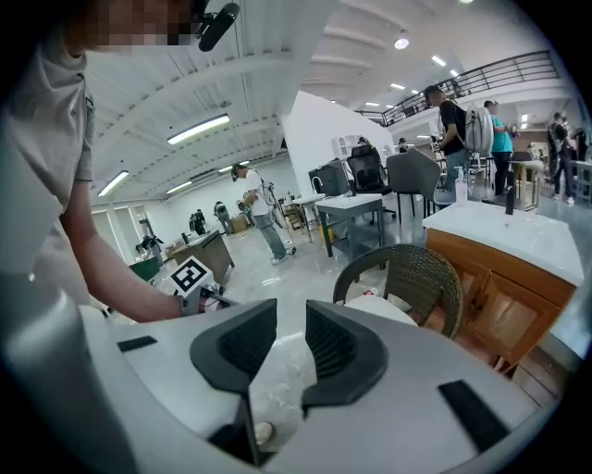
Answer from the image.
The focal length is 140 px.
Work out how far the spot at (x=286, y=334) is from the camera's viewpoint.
0.99 m
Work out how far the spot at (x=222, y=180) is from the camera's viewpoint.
4.78 m
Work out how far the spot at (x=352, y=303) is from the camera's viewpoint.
0.65 m
